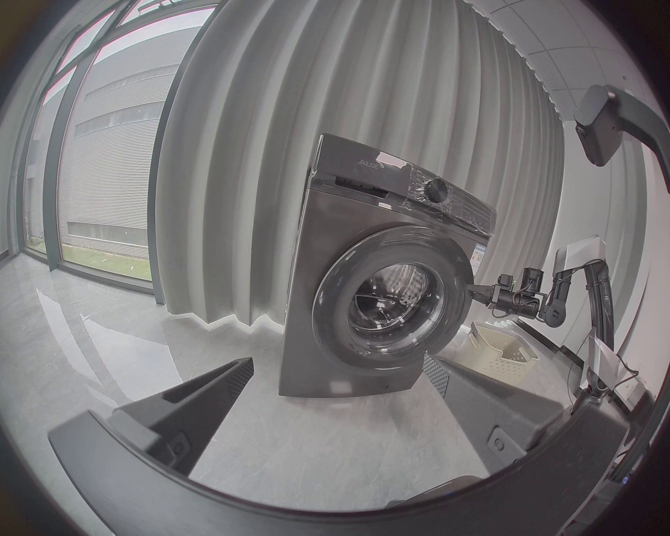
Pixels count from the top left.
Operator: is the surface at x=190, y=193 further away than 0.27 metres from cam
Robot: Yes.
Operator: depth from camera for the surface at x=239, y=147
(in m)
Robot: Roughly 0.603 metres.
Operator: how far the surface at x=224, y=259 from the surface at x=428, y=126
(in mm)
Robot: Roughly 1219 millimetres.
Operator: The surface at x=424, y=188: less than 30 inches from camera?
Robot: Yes.
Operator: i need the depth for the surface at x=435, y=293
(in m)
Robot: Roughly 0.523 metres.
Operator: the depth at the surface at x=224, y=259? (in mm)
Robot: Roughly 757 millimetres.
